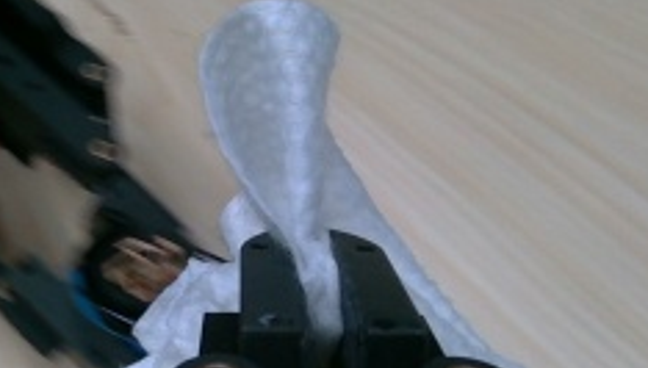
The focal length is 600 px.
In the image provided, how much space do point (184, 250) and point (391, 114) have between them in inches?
5.50

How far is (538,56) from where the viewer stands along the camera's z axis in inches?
11.46

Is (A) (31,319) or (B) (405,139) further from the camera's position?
(B) (405,139)

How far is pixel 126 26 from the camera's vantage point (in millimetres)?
307

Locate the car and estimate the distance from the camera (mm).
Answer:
[117, 283], 139 mm

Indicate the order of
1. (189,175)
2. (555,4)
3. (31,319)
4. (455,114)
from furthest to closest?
(555,4), (455,114), (189,175), (31,319)

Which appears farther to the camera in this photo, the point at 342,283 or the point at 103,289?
the point at 103,289

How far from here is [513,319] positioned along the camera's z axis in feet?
0.65

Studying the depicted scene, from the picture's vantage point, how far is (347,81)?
27.7cm

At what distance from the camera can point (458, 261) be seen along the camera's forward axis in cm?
21.3

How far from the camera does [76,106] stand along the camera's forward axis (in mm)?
153

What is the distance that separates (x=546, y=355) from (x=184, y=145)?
6.12 inches

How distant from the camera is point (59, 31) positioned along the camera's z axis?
0.16 metres

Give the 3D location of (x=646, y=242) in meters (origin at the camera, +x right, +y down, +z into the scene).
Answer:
(0.109, 0.021, 0.221)

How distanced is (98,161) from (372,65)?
16.4 cm

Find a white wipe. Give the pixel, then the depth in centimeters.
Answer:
[278,81], 10.9 centimeters

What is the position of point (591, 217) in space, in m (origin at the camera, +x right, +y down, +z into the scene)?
(0.094, 0.013, 0.228)

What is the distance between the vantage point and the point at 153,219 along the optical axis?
148mm

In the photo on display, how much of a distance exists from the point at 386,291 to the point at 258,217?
36 millimetres
